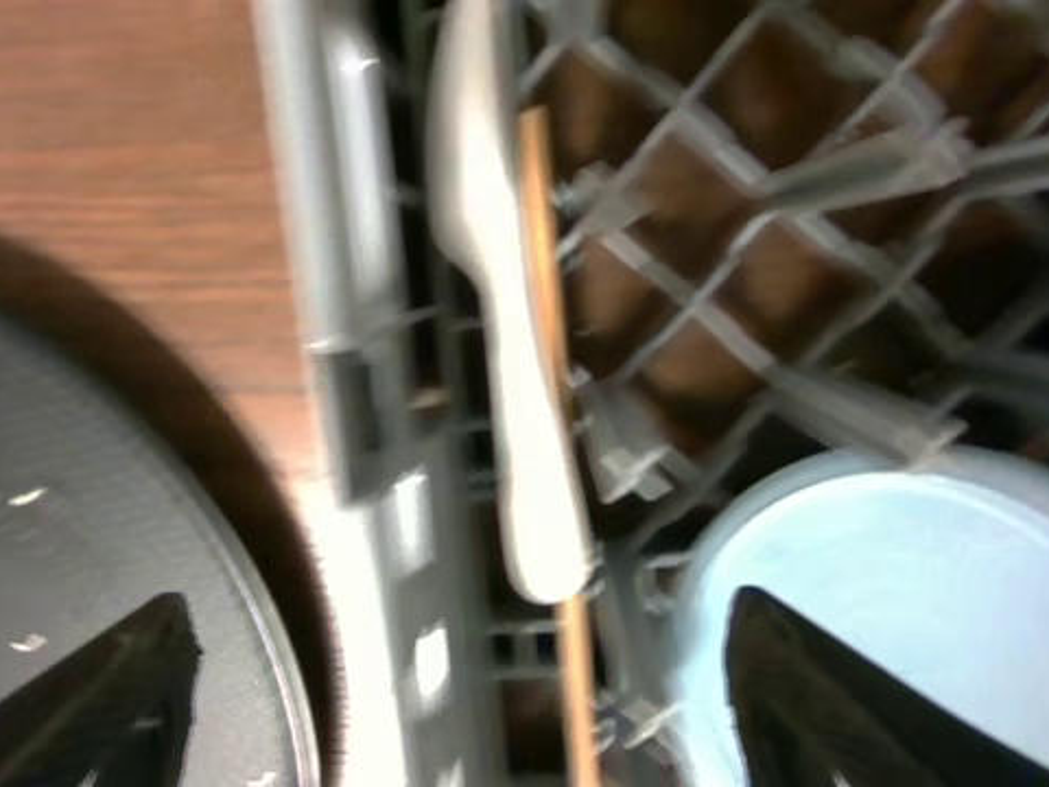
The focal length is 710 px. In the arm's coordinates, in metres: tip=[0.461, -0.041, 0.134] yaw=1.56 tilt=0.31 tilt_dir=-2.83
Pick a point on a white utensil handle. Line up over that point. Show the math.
White utensil handle: at (538, 495)
Spot straight below the gripper: (502, 459)
Offset right in the image: about 0.010 m
Offset up in the image: about -0.010 m
Image right, in the arm's axes = (cos(yaw), sin(yaw)) = (cos(1.56), sin(1.56)) = (0.011, 1.000)
Image up, in the arm's axes = (-sin(yaw), cos(yaw)) = (-1.000, 0.011)
Move = offset right * image right + offset up * image up = 0.010 * (0.011, 1.000) + (-0.010) * (-1.000, 0.011) = (0.010, 0.010) m
New position = tip + move = (0.461, -0.041) + (0.010, 0.010) = (0.471, -0.031) m
Length of the move = sqrt(0.010^2 + 0.010^2) = 0.014 m
Lined up before the move (within 0.02 m)? 0.014 < 0.02, so yes
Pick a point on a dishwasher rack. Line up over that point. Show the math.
Dishwasher rack: at (916, 171)
Spot straight below the gripper: (502, 459)
Offset right in the image: about 0.076 m
Offset up in the image: about 0.069 m
Image right, in the arm's axes = (cos(yaw), sin(yaw)) = (cos(1.56), sin(1.56)) = (0.011, 1.000)
Image up, in the arm's axes = (-sin(yaw), cos(yaw)) = (-1.000, 0.011)
Move = offset right * image right + offset up * image up = 0.076 * (0.011, 1.000) + 0.069 * (-1.000, 0.011) = (-0.068, 0.077) m
New position = tip + move = (0.461, -0.041) + (-0.068, 0.077) = (0.393, 0.036) m
Length of the move = sqrt((-0.068)^2 + 0.077^2) = 0.103 m
Lined up before the move (within 0.02 m)? 0.103 >= 0.02, so no
